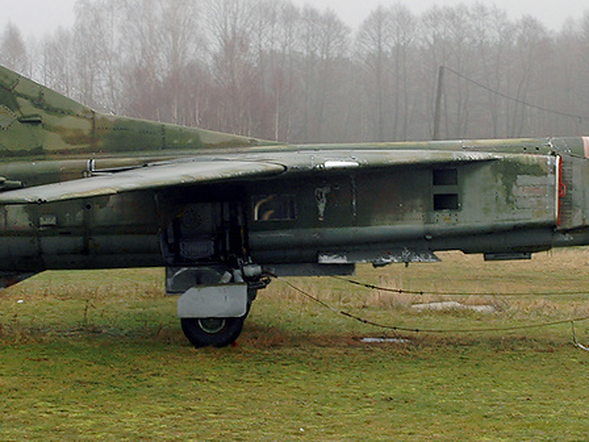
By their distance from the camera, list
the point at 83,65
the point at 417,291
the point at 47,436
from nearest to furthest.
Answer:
1. the point at 47,436
2. the point at 417,291
3. the point at 83,65

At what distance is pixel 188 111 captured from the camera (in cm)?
4830

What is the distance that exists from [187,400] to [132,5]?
4633 cm

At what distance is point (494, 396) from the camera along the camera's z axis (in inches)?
348

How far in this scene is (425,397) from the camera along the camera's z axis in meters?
8.91

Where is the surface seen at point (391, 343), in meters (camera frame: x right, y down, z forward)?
(1.21, 1.53, 11.93)

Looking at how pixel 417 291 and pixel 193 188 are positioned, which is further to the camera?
pixel 417 291

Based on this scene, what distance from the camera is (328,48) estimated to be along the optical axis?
6027cm

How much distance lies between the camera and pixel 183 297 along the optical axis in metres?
11.6

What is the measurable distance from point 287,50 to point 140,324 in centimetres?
4569

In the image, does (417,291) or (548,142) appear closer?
(548,142)

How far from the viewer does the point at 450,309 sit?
1462 cm

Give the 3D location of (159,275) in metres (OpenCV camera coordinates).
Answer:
(-2.74, 1.12, 20.06)

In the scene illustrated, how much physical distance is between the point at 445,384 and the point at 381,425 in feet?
5.59

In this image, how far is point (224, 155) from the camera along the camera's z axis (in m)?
11.9

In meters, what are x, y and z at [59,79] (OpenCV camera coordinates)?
(-13.21, -8.02, 55.85)

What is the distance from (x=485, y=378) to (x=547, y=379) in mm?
625

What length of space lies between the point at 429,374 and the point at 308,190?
9.32ft

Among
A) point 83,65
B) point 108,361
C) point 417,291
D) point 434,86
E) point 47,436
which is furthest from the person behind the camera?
point 434,86

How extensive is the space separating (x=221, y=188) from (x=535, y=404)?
4799 mm

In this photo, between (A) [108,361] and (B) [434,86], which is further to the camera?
(B) [434,86]

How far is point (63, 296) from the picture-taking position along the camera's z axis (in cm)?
1637

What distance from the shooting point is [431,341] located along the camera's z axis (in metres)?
12.0
